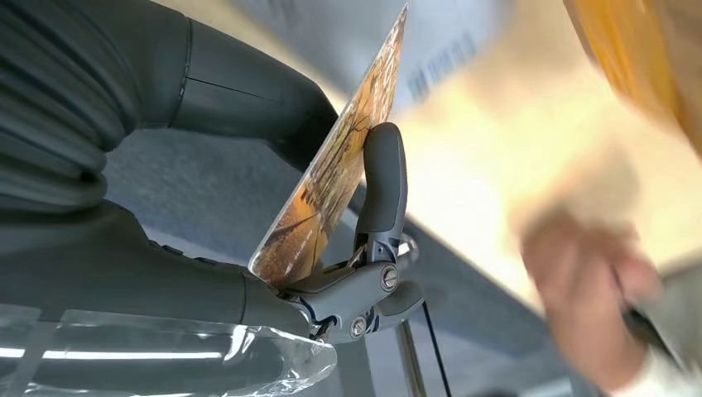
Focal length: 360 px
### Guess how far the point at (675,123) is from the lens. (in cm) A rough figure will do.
Maybe 13 cm.

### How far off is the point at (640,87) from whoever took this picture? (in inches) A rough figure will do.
6 in, roughly.

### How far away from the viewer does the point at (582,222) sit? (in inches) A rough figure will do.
Roughly 13 in from the viewpoint.

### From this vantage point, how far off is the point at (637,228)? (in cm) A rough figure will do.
Looks like 36 cm.

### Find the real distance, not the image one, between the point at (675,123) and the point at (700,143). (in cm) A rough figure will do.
roughly 1 cm

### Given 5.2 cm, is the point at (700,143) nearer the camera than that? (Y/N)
N.

